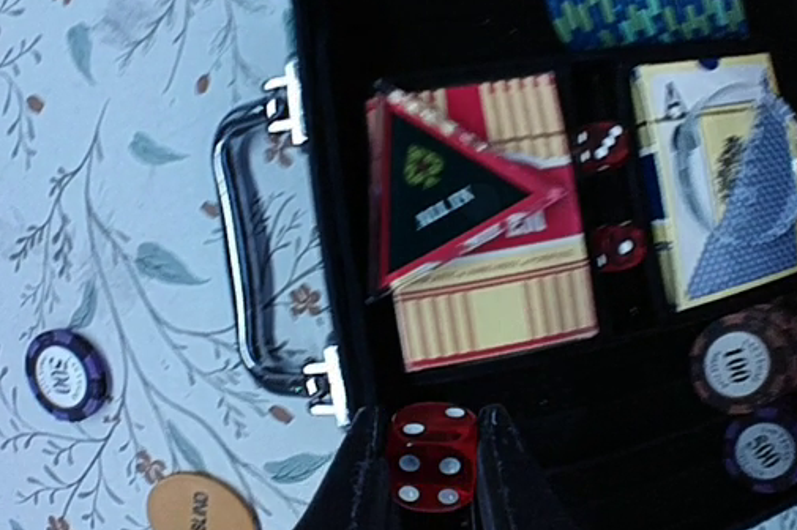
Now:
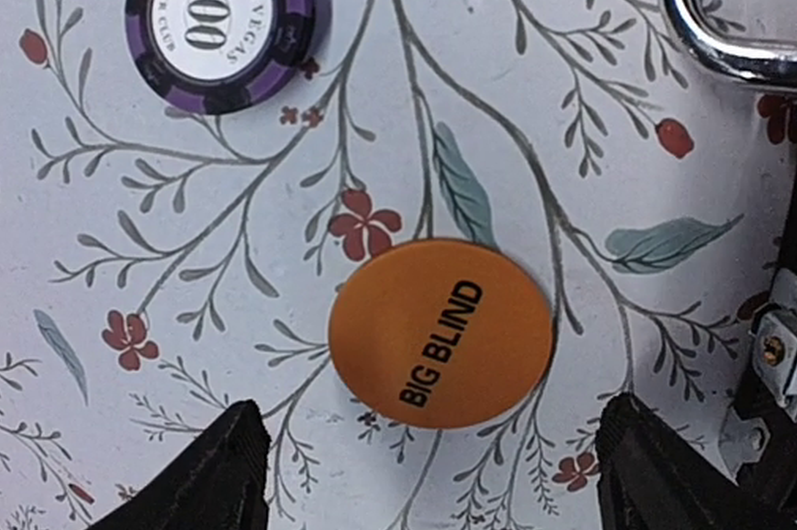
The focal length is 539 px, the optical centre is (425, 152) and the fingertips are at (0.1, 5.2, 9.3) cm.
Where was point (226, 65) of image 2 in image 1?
[72, 400]
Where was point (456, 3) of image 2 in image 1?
[160, 366]
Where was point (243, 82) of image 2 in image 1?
[81, 408]
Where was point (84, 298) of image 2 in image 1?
[34, 511]
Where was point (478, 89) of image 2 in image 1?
[180, 402]
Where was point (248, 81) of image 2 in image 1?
[83, 407]
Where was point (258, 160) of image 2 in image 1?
[98, 439]
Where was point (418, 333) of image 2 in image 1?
[185, 518]
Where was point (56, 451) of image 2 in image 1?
out of view
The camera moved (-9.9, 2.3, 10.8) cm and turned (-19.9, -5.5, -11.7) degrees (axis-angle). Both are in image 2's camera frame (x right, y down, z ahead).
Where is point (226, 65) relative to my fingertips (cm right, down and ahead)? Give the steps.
Match in image 1: (72, 400)
Lens distortion: too large to triangulate
Depth ≈ 9.7 cm
Right of the camera ≈ -3.8 cm
Down from the camera ≈ -1.7 cm
Offset = (right, down, depth) - fingertips = (-3.8, -1.7, 9.7) - (0.1, 5.2, 9.3) = (-3.9, -6.9, 0.4) cm
Between the fingers? no
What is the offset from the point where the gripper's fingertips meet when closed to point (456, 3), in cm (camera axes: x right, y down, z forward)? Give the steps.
Match in image 1: (160, 366)
Lens distortion: too large to triangulate
Depth ≈ 9.9 cm
Right of the camera = (x - centre x) * depth / focal length = (456 - 425) * 9.9 / 539 = 0.6 cm
Down from the camera = (y - centre y) * depth / focal length = (3 - 152) * 9.9 / 539 = -2.7 cm
Offset = (right, down, depth) - fingertips = (0.6, -2.7, 9.9) - (0.1, 5.2, 9.3) = (0.5, -7.9, 0.6) cm
Between the fingers? no
